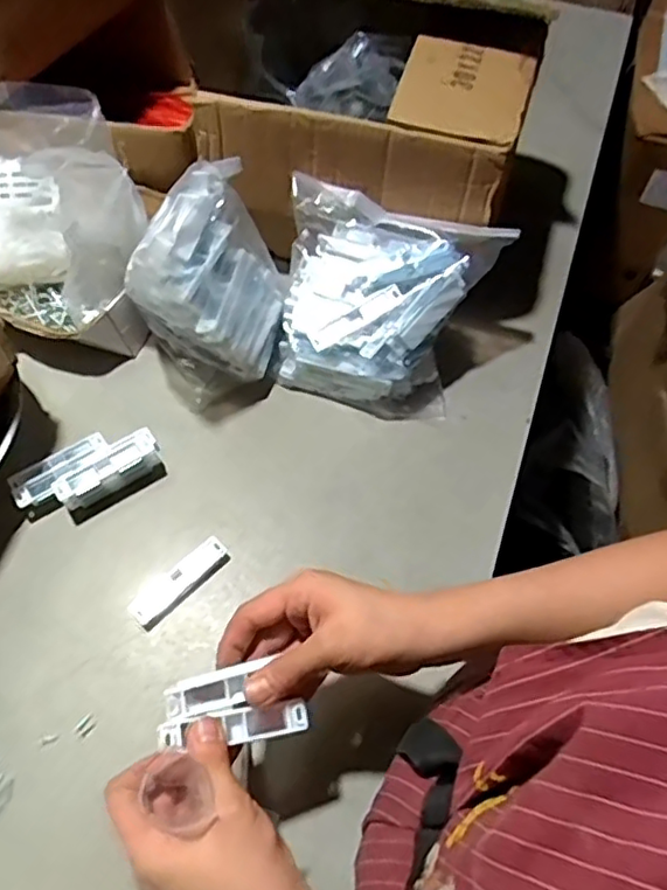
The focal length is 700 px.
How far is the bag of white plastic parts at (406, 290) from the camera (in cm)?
67.3
